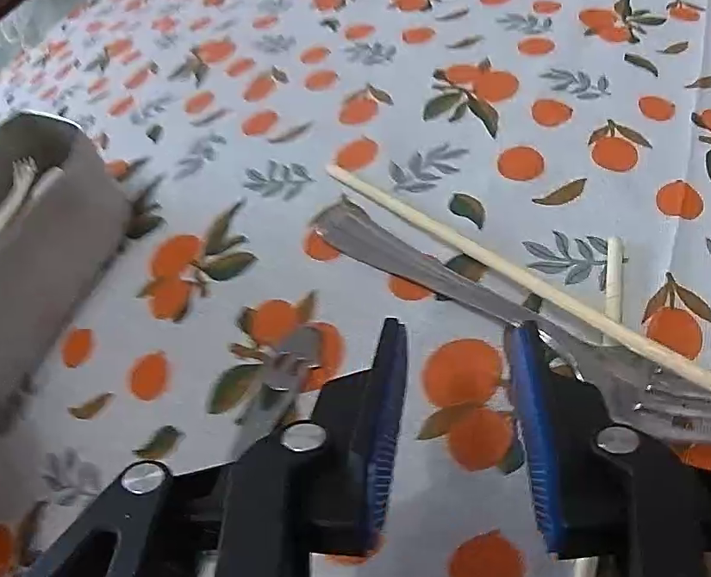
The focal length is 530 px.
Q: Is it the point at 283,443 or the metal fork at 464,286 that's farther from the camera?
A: The metal fork at 464,286 is farther.
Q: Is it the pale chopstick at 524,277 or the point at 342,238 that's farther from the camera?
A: The point at 342,238 is farther.
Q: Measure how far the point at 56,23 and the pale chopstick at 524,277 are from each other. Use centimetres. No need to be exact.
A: Approximately 68 centimetres.
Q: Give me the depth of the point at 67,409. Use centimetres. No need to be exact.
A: Its depth is about 20 centimetres.
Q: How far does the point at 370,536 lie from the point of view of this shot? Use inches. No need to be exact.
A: Approximately 3 inches.
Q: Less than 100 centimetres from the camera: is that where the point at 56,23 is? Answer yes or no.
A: Yes
